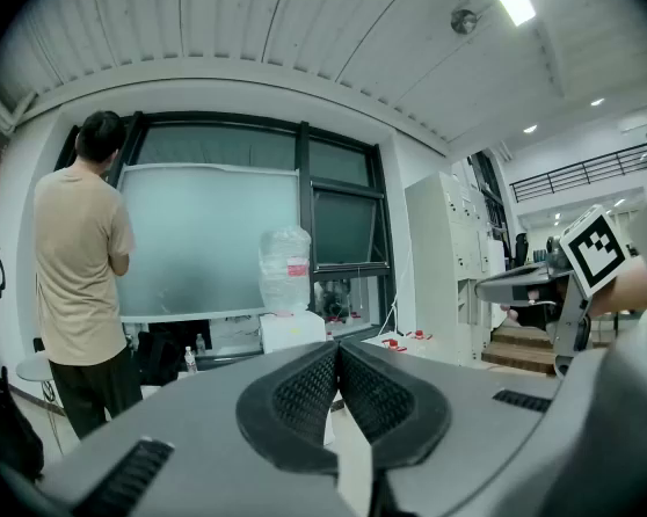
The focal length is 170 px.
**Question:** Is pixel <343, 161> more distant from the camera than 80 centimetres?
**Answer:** Yep

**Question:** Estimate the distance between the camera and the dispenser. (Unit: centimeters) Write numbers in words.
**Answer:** Seventy-nine centimetres

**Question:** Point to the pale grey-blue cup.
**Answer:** No pale grey-blue cup visible

